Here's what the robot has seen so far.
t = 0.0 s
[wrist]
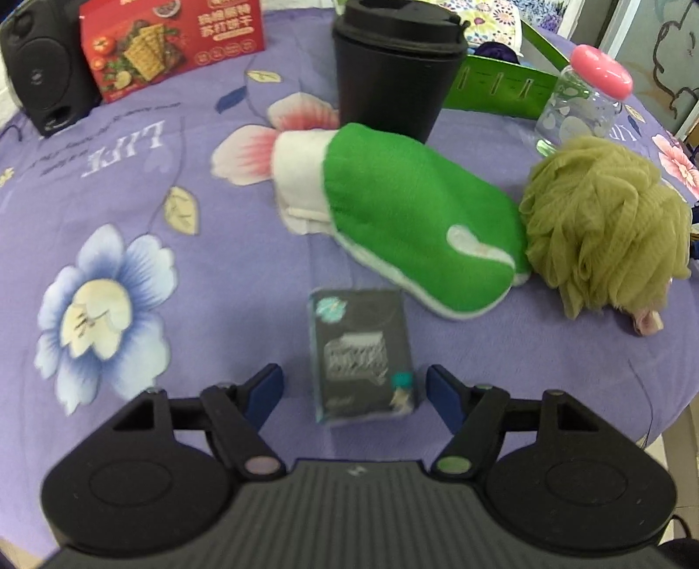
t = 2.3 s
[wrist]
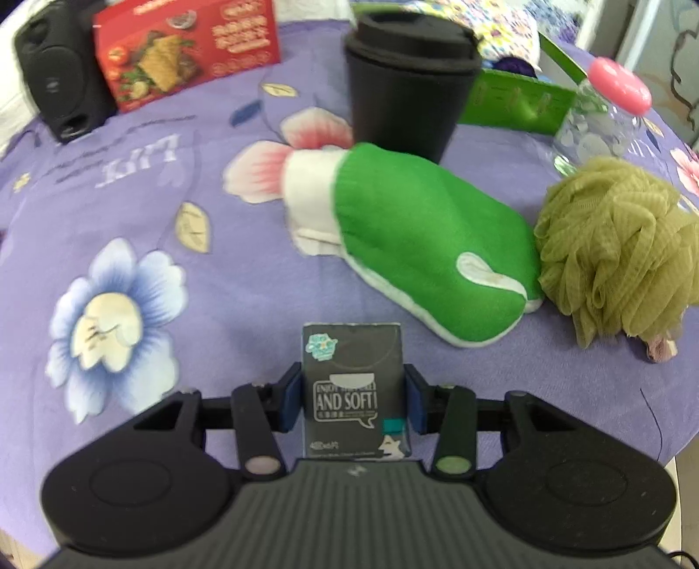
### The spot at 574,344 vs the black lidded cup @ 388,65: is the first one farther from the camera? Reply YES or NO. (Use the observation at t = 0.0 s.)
YES

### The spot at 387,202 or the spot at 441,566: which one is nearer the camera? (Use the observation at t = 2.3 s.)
the spot at 441,566

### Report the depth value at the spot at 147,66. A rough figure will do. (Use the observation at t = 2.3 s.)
26 cm

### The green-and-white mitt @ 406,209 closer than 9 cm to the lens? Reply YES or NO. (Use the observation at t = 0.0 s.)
NO

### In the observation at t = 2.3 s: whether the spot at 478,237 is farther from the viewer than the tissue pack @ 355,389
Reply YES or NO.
YES

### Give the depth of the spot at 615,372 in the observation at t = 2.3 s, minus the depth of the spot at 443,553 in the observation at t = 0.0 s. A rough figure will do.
13 cm

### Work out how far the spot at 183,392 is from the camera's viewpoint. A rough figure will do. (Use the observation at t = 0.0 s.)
15 cm

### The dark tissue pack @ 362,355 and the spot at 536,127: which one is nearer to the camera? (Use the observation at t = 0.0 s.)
the dark tissue pack @ 362,355

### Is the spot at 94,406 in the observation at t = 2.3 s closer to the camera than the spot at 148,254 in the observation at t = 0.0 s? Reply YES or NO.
YES

